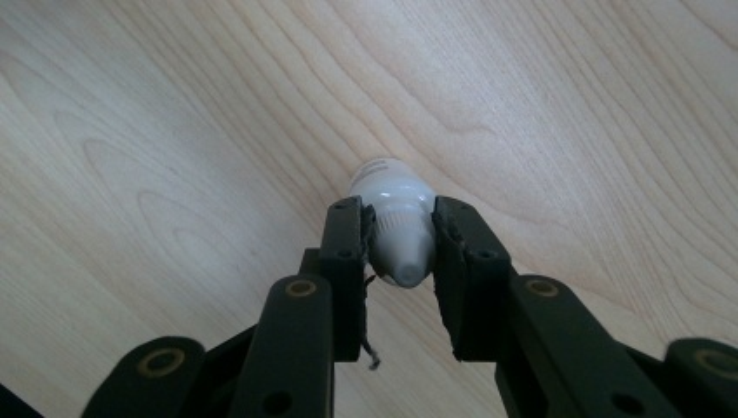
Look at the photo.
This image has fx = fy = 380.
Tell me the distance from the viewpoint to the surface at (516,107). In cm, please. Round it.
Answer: 15
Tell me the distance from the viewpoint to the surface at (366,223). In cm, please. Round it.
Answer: 10
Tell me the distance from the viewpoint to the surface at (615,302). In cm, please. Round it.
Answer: 17
